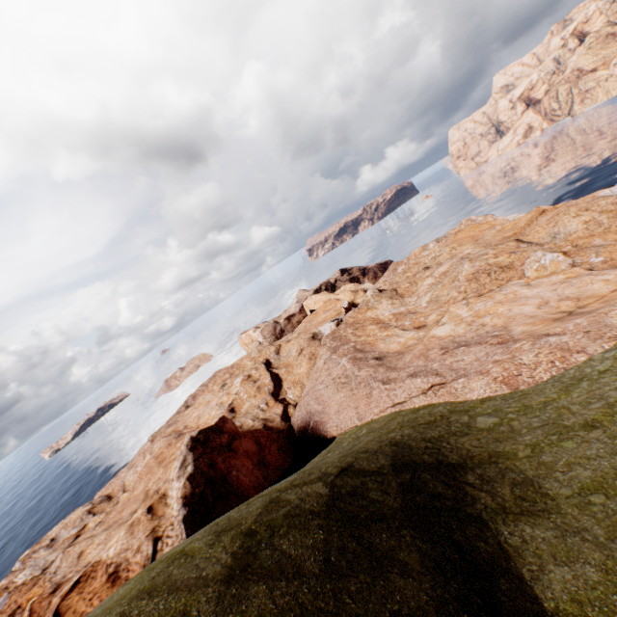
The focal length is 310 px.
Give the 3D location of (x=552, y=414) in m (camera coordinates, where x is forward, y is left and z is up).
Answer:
(14.49, -11.48, -4.96)

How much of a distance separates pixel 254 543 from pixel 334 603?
2.82 m

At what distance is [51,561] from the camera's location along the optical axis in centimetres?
2031

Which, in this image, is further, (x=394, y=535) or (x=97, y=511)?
(x=97, y=511)

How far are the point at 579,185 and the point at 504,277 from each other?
64.0 metres

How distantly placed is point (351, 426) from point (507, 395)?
13.7m

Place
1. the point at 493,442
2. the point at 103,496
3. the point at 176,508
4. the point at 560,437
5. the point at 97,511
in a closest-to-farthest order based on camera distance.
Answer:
the point at 560,437, the point at 493,442, the point at 176,508, the point at 97,511, the point at 103,496

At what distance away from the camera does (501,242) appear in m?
36.8

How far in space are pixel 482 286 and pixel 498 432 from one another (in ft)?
69.8

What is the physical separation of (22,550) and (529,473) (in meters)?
107

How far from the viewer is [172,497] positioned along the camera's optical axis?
58.9ft

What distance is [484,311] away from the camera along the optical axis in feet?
90.0

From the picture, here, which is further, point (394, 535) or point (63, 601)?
point (63, 601)

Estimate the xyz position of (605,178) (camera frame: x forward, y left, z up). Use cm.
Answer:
(6644, -6405, 2792)

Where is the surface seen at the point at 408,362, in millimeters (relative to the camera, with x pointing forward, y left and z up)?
(27578, -8920, -4783)

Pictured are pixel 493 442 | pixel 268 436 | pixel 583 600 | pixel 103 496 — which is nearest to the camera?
pixel 583 600

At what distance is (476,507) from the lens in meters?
10.1

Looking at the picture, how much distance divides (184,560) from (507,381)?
19.0 meters

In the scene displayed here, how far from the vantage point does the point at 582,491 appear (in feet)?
32.2

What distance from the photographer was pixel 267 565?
26.2 feet

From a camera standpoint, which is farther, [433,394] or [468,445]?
[433,394]

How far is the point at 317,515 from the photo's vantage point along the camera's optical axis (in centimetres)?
967

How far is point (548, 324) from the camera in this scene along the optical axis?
2106 centimetres
